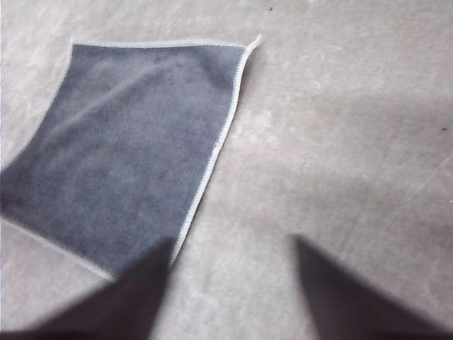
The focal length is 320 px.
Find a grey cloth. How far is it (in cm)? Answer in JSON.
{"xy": [104, 180], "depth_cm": 31.2}
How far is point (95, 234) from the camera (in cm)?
29.2
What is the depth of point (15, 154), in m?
0.39
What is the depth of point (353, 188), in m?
0.22
